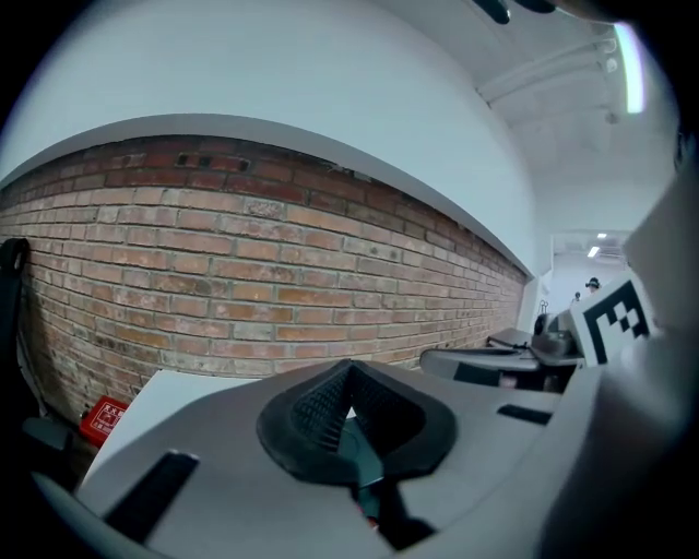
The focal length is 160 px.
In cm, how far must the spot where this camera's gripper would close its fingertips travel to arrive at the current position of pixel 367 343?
51.2

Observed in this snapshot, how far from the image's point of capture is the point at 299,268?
18.09 inches

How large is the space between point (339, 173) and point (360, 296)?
16.23 inches

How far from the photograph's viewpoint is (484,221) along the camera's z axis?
0.63m

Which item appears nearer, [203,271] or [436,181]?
[203,271]

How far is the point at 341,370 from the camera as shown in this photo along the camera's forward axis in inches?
3.74

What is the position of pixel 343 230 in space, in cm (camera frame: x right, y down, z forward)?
(-1.9, -15.2, 50.3)

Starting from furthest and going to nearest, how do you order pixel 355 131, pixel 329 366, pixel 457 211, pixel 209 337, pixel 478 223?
1. pixel 478 223
2. pixel 457 211
3. pixel 209 337
4. pixel 355 131
5. pixel 329 366

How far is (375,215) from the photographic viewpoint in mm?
543

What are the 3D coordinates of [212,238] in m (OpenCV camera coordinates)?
(-0.360, -0.107, 0.354)

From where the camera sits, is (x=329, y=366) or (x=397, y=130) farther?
(x=397, y=130)

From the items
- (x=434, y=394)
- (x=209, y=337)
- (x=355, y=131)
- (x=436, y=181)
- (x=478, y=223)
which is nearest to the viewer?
(x=434, y=394)

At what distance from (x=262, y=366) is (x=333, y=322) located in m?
0.26

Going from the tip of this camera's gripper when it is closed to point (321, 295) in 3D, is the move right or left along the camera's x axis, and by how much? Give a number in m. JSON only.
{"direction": "left", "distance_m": 0.093}

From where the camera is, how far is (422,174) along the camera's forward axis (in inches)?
17.30

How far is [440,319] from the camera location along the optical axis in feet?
2.49

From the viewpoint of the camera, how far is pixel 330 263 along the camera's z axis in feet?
1.63

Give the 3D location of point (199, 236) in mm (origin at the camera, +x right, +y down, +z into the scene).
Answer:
(-394, -113, 337)

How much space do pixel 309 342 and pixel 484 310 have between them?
4.001ft

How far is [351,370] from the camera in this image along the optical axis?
0.331ft

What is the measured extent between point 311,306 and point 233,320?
0.23 m

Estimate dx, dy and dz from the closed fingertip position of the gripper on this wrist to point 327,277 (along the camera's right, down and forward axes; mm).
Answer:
(-76, -58, 386)

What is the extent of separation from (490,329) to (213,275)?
70.45 inches

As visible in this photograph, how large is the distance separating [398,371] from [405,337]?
2.111ft

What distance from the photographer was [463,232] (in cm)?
77.8

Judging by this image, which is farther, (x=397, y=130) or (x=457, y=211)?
(x=457, y=211)

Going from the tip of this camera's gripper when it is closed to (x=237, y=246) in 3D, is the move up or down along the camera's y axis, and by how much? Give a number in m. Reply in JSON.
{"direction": "up", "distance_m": 0.141}
